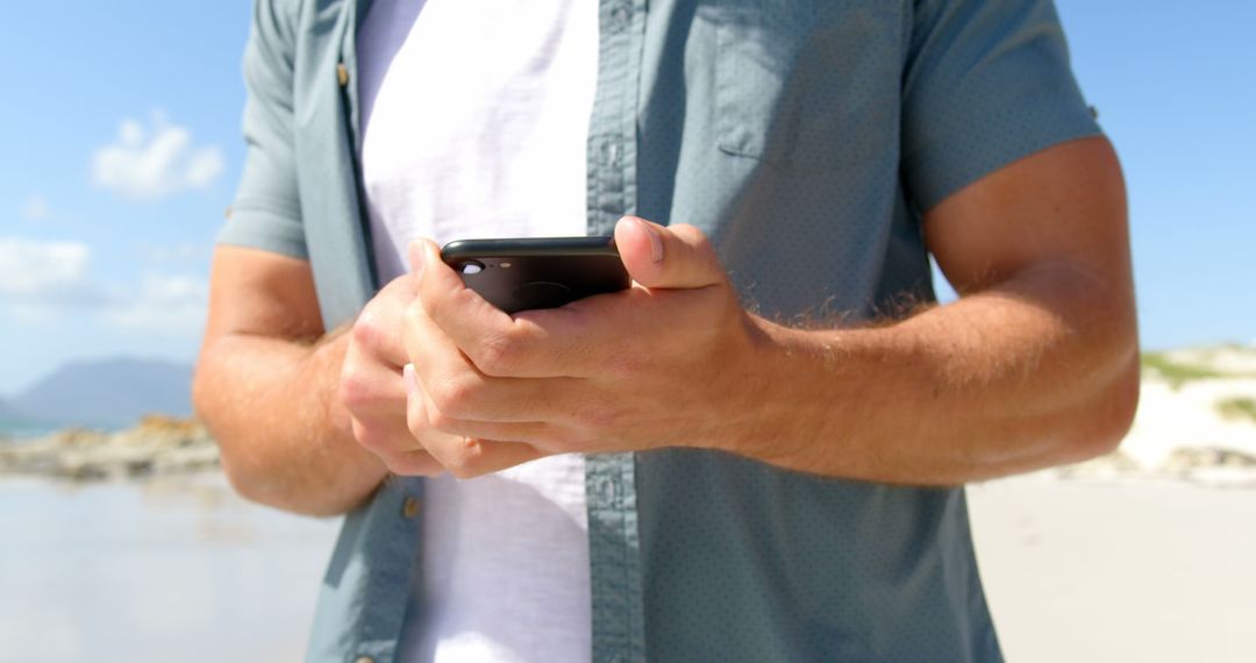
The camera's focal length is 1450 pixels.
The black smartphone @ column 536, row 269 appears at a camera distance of 0.560m.
